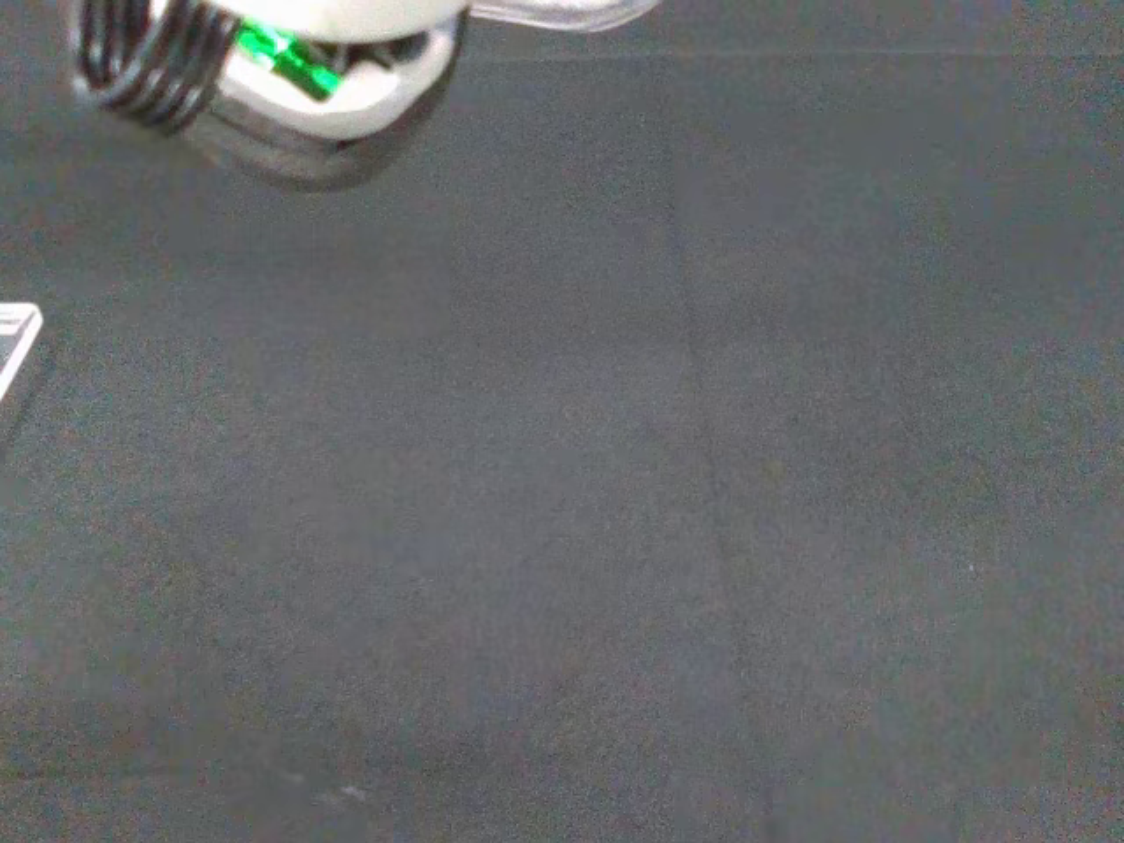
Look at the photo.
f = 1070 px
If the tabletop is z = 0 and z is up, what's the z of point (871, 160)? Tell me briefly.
It's 0.0 centimetres up.
